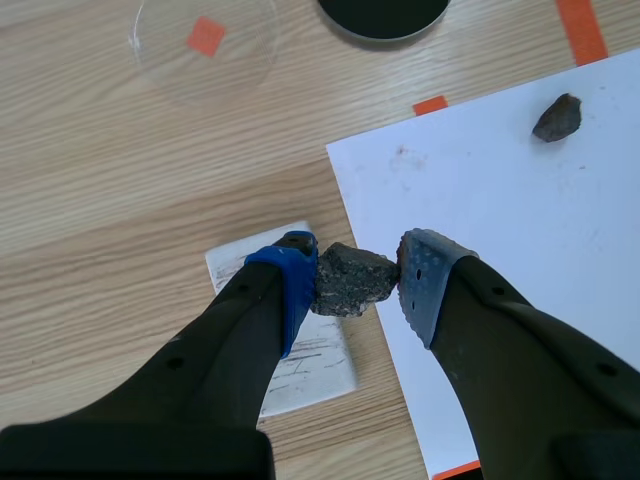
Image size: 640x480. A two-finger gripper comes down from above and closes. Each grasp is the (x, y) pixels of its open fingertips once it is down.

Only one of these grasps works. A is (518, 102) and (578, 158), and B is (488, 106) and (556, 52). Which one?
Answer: A

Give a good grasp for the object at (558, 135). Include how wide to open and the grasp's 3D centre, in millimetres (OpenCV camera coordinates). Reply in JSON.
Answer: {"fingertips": [[528, 99], [580, 148]], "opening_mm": 41, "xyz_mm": [135, -72, 228]}

